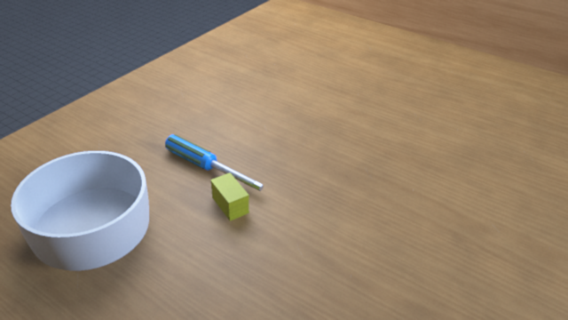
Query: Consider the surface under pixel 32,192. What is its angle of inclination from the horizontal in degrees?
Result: 88 deg.
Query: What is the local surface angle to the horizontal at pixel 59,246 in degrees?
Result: 88 deg.
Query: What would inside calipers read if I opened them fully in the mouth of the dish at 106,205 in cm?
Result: 11.8 cm.
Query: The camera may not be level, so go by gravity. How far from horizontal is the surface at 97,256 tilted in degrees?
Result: 84 deg.
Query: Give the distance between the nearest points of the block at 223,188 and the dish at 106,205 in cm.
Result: 6.8 cm.
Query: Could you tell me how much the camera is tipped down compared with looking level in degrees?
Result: 39 deg.
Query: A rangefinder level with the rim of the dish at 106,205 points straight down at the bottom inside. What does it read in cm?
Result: 4.8 cm.
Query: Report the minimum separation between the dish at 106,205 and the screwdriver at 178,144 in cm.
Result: 7.2 cm.
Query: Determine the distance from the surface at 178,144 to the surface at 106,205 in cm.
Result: 11.2 cm.
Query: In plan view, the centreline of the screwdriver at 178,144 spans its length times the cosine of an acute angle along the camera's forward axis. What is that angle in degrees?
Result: 56 deg.
